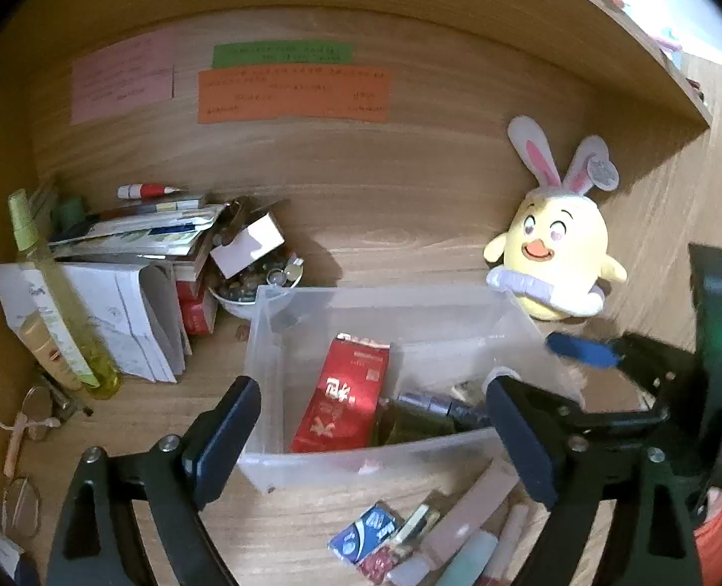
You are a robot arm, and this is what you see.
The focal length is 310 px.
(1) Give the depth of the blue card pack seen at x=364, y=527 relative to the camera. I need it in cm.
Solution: Around 17.4 cm.
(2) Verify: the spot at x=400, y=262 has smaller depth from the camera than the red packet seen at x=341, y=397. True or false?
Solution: false
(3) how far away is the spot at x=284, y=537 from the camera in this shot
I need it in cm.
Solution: It's roughly 16.6 cm from the lens.
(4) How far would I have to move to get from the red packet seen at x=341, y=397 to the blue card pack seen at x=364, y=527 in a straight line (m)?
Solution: 0.113 m
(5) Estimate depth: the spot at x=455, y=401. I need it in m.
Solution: The spot at x=455, y=401 sits about 0.249 m away.
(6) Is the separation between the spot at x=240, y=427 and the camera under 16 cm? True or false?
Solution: true
